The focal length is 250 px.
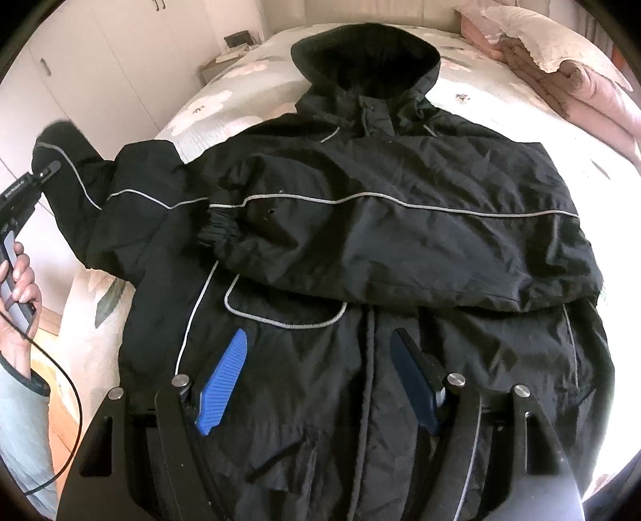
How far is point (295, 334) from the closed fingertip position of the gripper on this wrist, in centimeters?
6.2

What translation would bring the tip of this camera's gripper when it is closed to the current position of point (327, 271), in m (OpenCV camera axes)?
(0.004, -0.032, 0.055)

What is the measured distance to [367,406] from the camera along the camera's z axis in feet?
0.495

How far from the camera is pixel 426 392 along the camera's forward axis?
0.069 m

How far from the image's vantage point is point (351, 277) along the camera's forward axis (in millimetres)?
180

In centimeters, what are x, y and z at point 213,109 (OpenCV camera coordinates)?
(-24.3, -35.6, 43.6)

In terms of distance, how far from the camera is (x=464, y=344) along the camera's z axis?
6.31 inches

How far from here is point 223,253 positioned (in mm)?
204

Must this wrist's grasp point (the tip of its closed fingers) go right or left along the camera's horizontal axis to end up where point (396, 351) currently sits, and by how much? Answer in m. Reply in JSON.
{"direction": "right", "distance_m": 0.033}

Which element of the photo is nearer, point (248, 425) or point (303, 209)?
point (248, 425)

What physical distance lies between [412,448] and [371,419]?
4.1 cm

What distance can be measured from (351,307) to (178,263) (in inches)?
6.94

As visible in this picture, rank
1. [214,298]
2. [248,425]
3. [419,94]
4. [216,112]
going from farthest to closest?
[216,112] → [419,94] → [214,298] → [248,425]

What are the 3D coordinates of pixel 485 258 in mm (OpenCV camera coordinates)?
(144, -6, 179)

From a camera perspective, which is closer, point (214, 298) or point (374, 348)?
point (374, 348)

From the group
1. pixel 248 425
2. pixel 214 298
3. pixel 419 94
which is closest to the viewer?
pixel 248 425

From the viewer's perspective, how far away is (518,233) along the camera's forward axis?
18.6 cm

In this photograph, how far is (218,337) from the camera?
0.192 m

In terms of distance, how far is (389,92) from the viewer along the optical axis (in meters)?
0.323

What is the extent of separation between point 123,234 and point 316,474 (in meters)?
0.292

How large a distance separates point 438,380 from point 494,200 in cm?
22.1

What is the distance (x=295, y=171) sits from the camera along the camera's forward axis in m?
0.222

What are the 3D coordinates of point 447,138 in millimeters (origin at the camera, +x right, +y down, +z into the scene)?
(157, -157, 245)

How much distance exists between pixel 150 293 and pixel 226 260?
0.097m

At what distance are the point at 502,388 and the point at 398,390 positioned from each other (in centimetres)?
9.0

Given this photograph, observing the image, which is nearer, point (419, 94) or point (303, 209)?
point (303, 209)

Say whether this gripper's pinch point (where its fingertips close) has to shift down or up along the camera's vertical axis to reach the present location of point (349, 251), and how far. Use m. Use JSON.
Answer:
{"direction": "up", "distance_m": 0.047}
